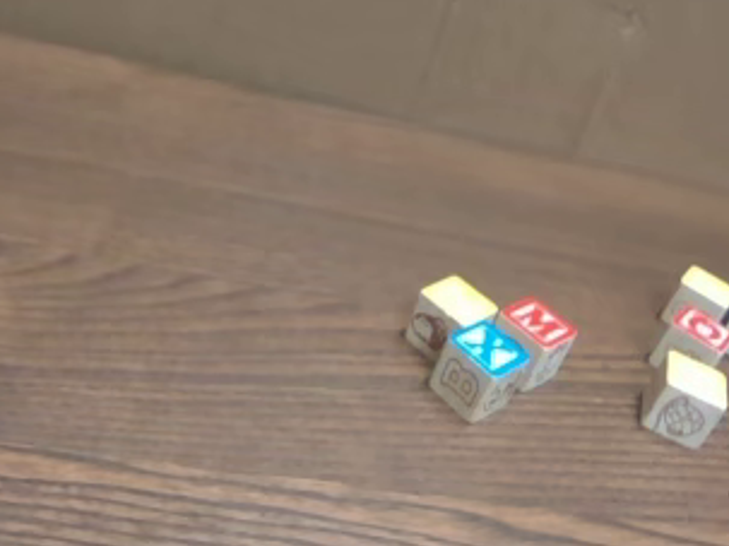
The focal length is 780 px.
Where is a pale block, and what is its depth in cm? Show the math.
Pixel: (686, 393)
Endpoints: (669, 436), (702, 364)
Size in the image = sqrt((702 - 669)^2 + (436 - 364)^2) = 79 px
Actual size ≈ 3.9 cm
Depth = focal length * actual size / size in the image = 780 * 3.9 / 79 = 38.5 cm
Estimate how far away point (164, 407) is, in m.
0.316
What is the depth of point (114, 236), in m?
0.404
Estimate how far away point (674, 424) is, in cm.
38.2
